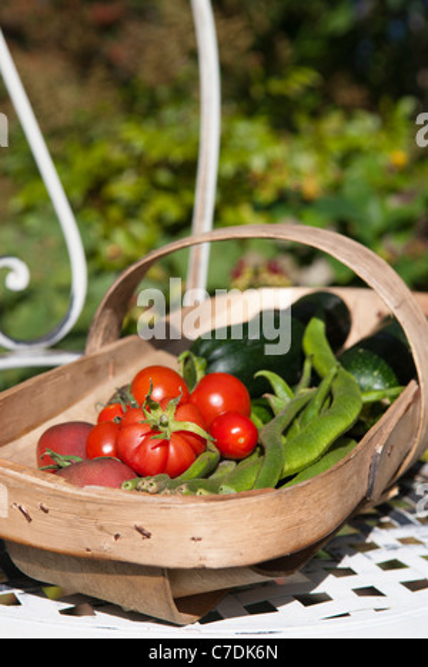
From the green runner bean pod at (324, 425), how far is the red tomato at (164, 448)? approximately 13.1 centimetres
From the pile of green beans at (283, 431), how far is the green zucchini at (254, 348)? approximately 13.5 centimetres
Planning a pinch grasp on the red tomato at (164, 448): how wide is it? approximately 7.2 centimetres
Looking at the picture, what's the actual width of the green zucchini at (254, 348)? approximately 7.2 centimetres
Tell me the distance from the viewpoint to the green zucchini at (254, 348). approximately 106.0 centimetres
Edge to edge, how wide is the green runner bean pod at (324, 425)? approximately 2.4 centimetres
